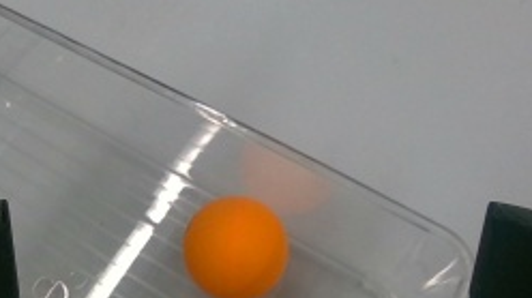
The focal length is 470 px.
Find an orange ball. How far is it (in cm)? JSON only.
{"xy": [234, 241], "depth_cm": 16.8}
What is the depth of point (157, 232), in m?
0.217
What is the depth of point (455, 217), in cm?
20.4
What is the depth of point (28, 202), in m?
0.231
